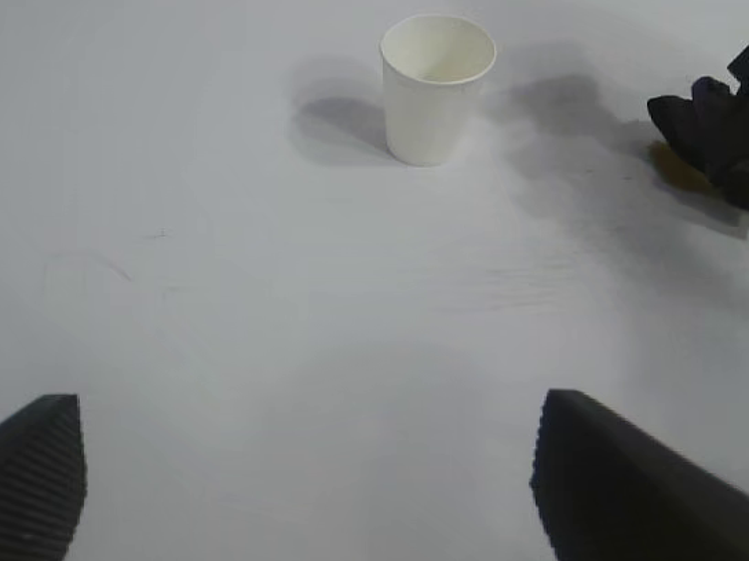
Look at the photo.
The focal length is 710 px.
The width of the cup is 6 centimeters.
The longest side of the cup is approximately 10 centimeters.
